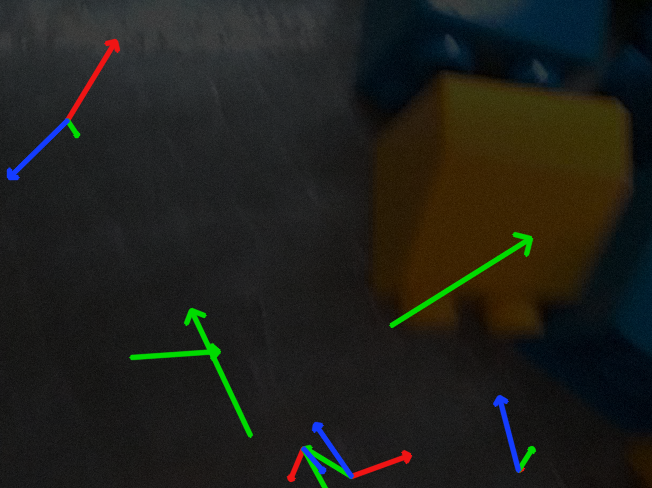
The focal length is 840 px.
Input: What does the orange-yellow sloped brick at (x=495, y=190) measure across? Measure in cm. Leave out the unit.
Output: 4.1
